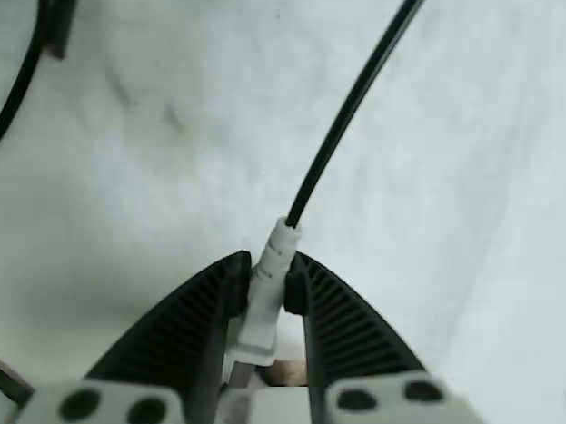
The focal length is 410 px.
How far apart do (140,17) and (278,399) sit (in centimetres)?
19.1

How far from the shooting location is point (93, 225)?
19.4 cm

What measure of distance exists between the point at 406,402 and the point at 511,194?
0.447ft

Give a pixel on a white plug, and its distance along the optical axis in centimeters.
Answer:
[261, 308], 12.7 centimeters

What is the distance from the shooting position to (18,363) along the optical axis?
24.7 centimetres

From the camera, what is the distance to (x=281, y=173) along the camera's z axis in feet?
0.579

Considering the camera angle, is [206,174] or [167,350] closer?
[167,350]

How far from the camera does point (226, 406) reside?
0.230 metres

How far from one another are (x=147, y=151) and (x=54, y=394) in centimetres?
11.7

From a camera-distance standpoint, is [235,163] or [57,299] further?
[57,299]

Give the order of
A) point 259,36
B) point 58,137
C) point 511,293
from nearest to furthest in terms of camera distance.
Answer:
point 259,36, point 58,137, point 511,293

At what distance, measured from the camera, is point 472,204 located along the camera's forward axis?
0.593 feet

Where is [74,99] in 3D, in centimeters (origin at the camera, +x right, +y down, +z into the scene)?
(-8.2, -4.4, 16.3)

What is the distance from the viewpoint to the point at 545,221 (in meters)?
0.184

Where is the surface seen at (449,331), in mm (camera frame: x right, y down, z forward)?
(90, 65, 221)

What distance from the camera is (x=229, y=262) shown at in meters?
0.124

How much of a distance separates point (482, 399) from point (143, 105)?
25.1 cm

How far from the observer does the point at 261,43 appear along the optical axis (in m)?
0.149
